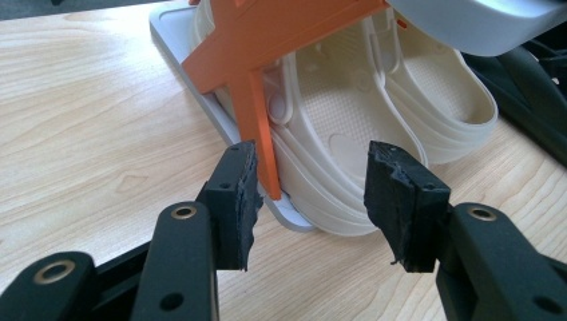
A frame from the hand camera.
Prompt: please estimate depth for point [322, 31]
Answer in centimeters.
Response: 10.8 cm

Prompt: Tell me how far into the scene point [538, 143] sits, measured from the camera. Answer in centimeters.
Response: 33.3 cm

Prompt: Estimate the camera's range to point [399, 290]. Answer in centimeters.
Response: 20.4 cm

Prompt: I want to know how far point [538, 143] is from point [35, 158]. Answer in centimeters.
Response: 48.3 cm

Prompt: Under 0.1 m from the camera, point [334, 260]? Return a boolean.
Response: False

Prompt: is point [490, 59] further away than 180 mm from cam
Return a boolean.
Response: True

